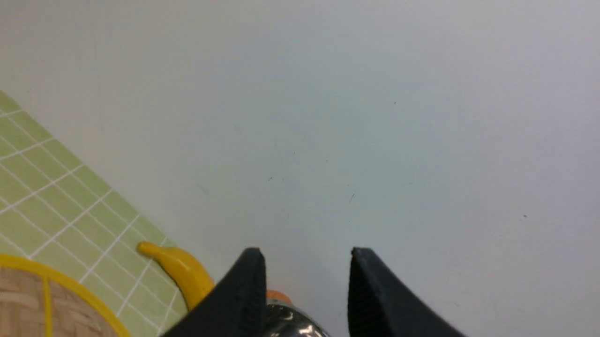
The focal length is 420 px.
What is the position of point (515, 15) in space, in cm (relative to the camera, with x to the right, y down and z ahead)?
(19.4, -14.4, 38.7)

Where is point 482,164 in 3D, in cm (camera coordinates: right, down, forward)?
(18.4, -1.0, 43.3)

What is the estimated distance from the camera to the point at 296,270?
48.0 centimetres

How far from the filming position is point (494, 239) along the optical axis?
46.2 centimetres

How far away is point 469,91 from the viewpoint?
0.41 metres

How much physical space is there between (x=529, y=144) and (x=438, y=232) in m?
0.13

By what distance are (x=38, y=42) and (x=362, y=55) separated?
0.31 metres

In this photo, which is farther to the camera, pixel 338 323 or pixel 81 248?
pixel 338 323

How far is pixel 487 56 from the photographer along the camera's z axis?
0.40 meters

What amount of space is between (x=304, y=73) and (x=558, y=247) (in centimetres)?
33.3

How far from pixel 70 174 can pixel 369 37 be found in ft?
1.05

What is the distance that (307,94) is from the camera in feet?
1.36

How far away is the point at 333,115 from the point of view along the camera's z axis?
421 mm

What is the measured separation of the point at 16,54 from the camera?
1.355 feet

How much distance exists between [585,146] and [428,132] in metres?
0.16

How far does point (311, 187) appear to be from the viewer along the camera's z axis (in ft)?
1.47

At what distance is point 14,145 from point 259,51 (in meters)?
0.24

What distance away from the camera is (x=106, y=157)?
1.457ft

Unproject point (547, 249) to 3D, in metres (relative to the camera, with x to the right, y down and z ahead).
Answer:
(0.268, 0.083, 0.464)
